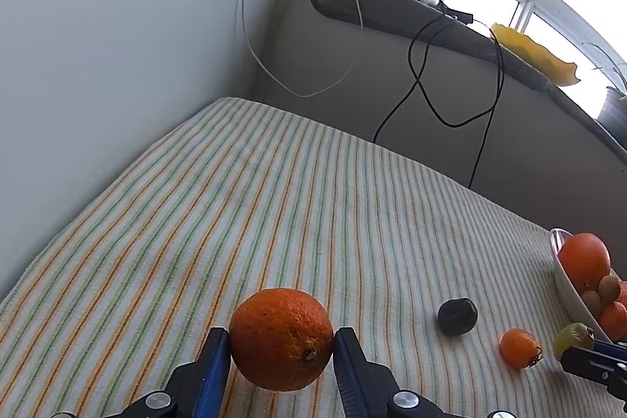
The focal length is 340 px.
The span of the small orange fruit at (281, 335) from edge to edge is 1.4 inches.
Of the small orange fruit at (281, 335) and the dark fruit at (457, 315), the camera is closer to the small orange fruit.
